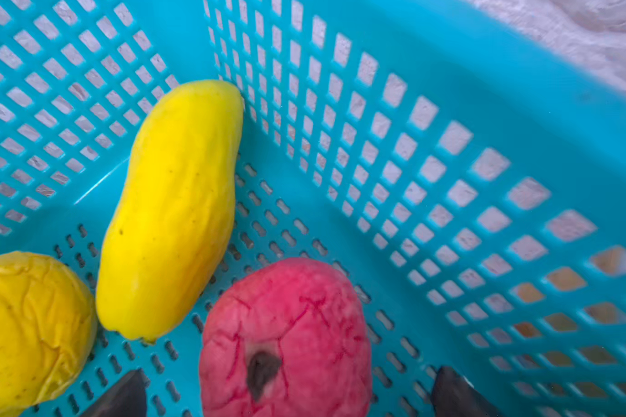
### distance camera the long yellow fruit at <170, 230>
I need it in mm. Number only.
123

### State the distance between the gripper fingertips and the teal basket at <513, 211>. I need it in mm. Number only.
80

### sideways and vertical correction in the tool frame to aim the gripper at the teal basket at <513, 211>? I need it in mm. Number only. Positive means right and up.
(61, 51)

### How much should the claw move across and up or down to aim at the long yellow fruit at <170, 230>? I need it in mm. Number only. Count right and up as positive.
(-45, 25)

